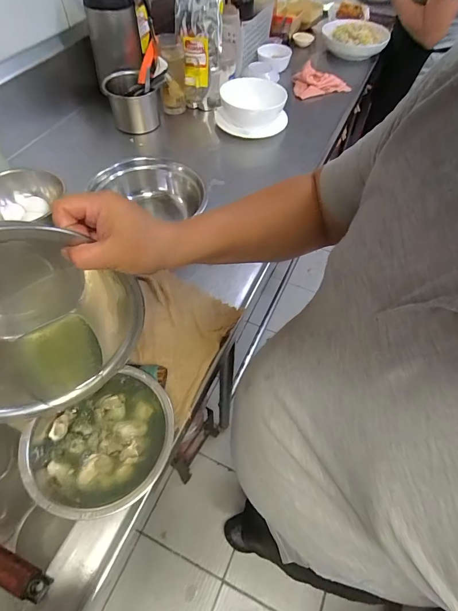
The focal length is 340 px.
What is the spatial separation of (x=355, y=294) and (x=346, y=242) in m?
0.062

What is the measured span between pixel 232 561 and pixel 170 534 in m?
0.221

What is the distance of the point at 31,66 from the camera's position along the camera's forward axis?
2.599 feet

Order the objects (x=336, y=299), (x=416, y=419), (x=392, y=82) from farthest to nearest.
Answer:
(x=392, y=82)
(x=336, y=299)
(x=416, y=419)

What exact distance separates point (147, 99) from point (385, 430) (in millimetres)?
897

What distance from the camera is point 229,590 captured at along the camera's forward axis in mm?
1089

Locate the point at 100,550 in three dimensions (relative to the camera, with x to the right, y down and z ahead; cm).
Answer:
(-15.4, 29.3, 41.1)

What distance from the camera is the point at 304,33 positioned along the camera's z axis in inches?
49.64

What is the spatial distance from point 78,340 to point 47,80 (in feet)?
2.524

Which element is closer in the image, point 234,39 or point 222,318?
point 222,318

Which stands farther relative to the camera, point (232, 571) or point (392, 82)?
point (392, 82)

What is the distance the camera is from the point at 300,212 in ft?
1.427

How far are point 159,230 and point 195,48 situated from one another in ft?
2.595

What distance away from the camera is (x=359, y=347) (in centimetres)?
26.7

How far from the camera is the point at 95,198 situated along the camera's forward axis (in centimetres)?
31.5

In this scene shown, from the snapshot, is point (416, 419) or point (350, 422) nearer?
point (416, 419)

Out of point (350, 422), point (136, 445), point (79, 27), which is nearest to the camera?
point (350, 422)

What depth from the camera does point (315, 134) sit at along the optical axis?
0.938 meters

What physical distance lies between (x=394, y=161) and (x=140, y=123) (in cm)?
81.1

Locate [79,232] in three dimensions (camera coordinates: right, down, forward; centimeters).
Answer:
(-14.0, -6.8, 32.2)

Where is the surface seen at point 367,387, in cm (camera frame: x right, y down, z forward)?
(10.1, 6.0, 25.1)

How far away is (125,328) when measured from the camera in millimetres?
435

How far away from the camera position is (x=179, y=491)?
123.1 centimetres
